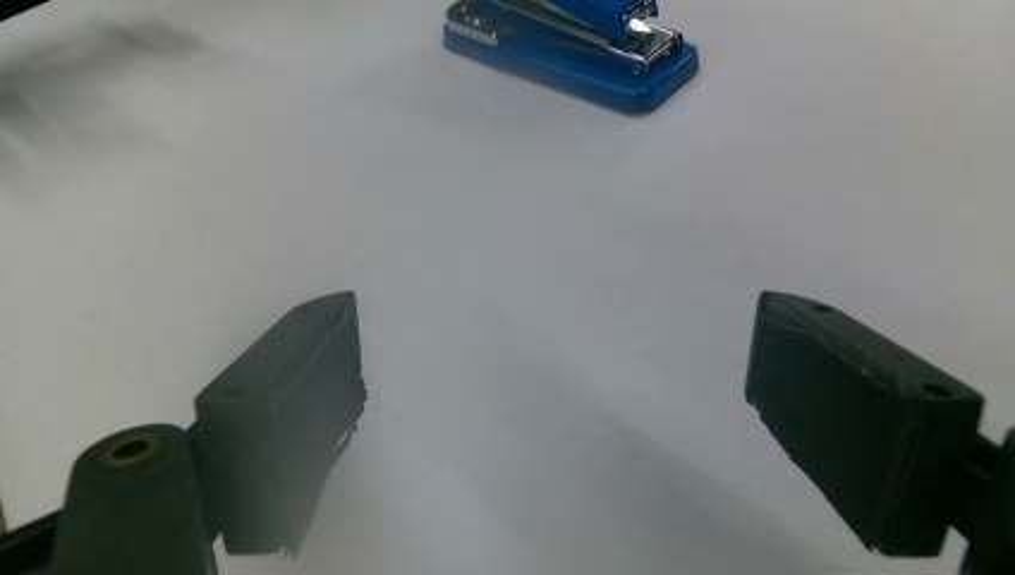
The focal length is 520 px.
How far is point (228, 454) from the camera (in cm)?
6.4
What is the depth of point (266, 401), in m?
0.063
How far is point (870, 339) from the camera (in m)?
0.076
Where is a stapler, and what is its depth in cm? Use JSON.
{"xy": [582, 44], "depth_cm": 23.1}
